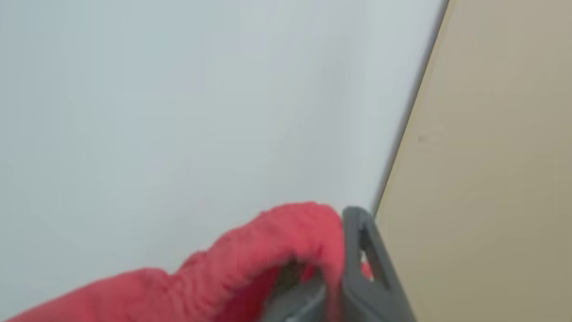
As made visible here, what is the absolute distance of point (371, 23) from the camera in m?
0.959

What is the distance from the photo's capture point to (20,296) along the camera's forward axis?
55.8 centimetres

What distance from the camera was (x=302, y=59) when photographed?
834 millimetres

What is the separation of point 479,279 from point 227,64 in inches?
25.37

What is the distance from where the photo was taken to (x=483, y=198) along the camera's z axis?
0.900 m

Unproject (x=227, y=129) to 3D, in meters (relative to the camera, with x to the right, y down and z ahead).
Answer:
(-0.089, -0.048, 0.744)

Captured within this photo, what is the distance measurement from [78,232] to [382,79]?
28.21 inches

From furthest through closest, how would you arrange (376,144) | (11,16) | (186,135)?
(376,144)
(186,135)
(11,16)

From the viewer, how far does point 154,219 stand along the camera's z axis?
0.687 meters

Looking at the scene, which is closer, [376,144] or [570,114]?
[570,114]

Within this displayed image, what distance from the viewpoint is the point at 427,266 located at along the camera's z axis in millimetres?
932

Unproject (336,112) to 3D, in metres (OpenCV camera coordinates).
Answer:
(0.109, -0.100, 0.970)

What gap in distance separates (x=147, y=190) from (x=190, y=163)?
77 millimetres

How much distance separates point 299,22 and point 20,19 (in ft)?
1.423

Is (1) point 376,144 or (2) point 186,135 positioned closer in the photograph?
(2) point 186,135

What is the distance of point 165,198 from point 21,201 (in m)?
0.198

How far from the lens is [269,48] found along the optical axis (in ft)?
2.503

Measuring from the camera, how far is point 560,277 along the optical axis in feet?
2.672

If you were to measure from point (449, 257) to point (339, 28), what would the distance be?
511mm

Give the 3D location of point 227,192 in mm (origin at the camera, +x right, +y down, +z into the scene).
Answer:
(-96, 54, 785)

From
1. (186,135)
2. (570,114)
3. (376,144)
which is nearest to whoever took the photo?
(186,135)

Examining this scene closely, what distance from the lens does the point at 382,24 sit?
3.239 feet

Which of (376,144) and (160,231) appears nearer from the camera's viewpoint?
(160,231)
